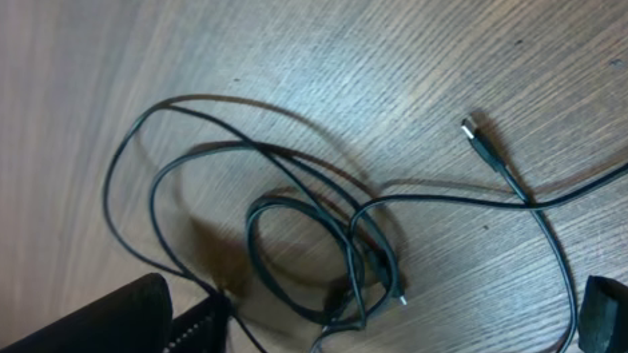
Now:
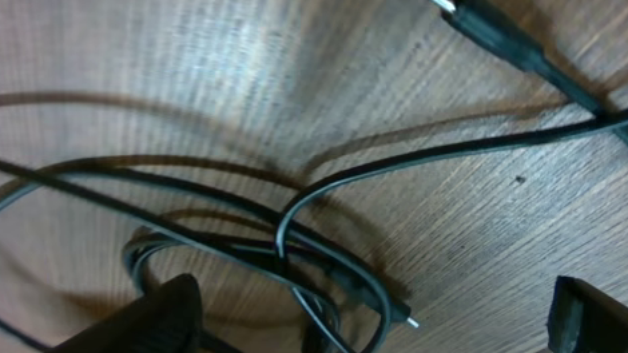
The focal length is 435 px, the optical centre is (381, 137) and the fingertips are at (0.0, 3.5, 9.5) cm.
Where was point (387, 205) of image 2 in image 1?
[414, 220]
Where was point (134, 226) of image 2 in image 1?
[268, 188]
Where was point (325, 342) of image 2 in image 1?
[343, 304]
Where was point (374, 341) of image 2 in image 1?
[377, 306]
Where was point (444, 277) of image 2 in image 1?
[430, 278]
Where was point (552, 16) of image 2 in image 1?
[514, 153]
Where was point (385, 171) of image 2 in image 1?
[420, 201]
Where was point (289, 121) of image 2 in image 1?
[383, 159]
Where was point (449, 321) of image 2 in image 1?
[424, 314]
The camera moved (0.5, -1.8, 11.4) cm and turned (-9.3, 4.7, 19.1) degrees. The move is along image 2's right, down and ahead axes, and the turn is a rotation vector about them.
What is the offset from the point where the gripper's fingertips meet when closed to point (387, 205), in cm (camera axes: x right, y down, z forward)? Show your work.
Same point in image 1: (414, 220)
Lens distortion: small
Corrected for the turn = (414, 220) rotated by (9.3, -4.7, -19.1) degrees = (392, 140)
Parallax in y = 140 − 205 = -65 px
Pixels from centre = 140 − 137 = 3 px
Depth = (focal length × move down − pixels from centre × move ahead) ÷ parallax = (435 × (-1.8) − 3 × 11.4) ÷ (-65) = (-783 − 34.2) ÷ (-65) = -817.2 ÷ (-65) = 12.6 cm
Right of the camera = (x − centre x) × depth ÷ focal length = (387 − 381) × 12.6 ÷ 435 = 0.2 cm
Down from the camera = (y − centre y) × depth ÷ focal length = (205 − 137) × 12.6 ÷ 435 = 2.0 cm
Offset = (right, down, depth) − fingertips = (0.2, 2.0, 12.6) − (0.0, 3.5, 9.5) = (0.2, -1.5, 3.1) cm
Between the fingers? no
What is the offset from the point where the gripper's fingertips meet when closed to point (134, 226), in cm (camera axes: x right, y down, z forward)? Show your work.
Same point in image 1: (268, 188)
Lens distortion: small
Corrected for the turn = (268, 188) rotated by (9.3, -4.7, -19.1) degrees = (243, 159)
Parallax in x = 243 − 134 = 109 px
Pixels from centre = 243 − 381 = -138 px
Depth = (focal length × move right − pixels from centre × move ahead) ÷ parallax = (435 × 0.5 − (-138) × 11.4) ÷ 109 = (217.5 − (-1573.2)) ÷ 109 = 1790.7 ÷ 109 = 16.4 cm
Right of the camera = (x − centre x) × depth ÷ focal length = (134 − 381) × 16.4 ÷ 435 = -9.3 cm
Down from the camera = (y − centre y) × depth ÷ focal length = (226 − 137) × 16.4 ÷ 435 = 3.4 cm
Offset = (right, down, depth) − fingertips = (-9.3, 3.4, 16.4) − (0.0, 3.5, 9.5) = (-9.3, -0.1, 6.9) cm
Between the fingers? no
